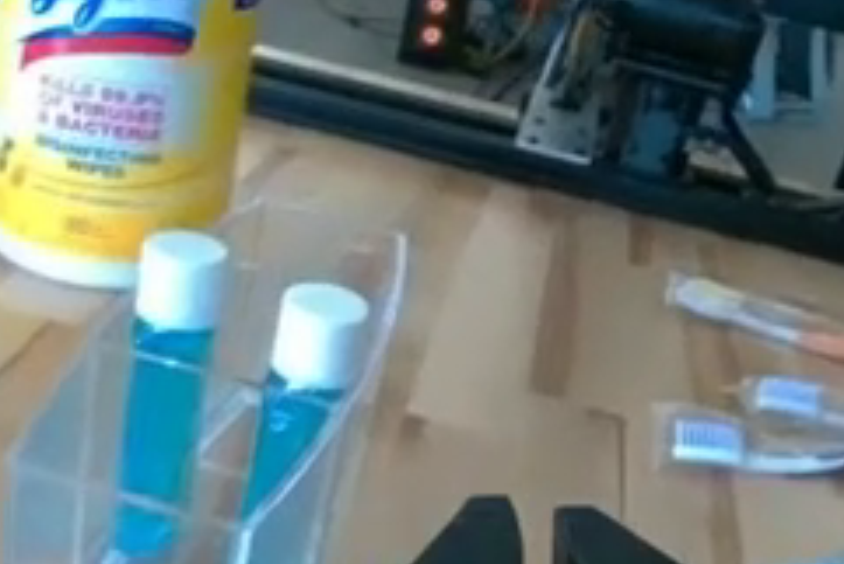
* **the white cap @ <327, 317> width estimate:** 0.9 inches
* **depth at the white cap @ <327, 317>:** 11.5 inches
